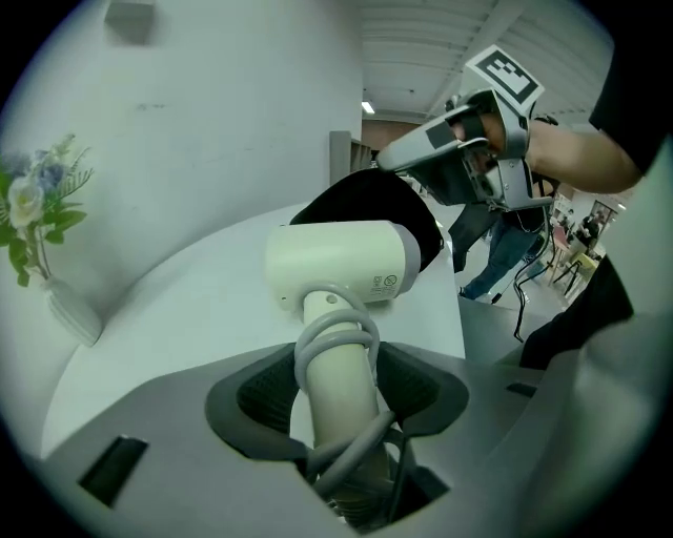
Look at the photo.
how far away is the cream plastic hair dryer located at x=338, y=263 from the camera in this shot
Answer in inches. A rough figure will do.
roughly 4 in
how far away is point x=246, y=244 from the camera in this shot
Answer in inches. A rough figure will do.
roughly 12 in
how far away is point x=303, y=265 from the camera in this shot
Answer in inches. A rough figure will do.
roughly 4 in
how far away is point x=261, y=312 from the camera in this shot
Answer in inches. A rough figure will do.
roughly 7 in
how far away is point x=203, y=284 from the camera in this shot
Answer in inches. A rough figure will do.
roughly 8 in
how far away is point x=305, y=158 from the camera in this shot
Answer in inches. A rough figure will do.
roughly 27 in
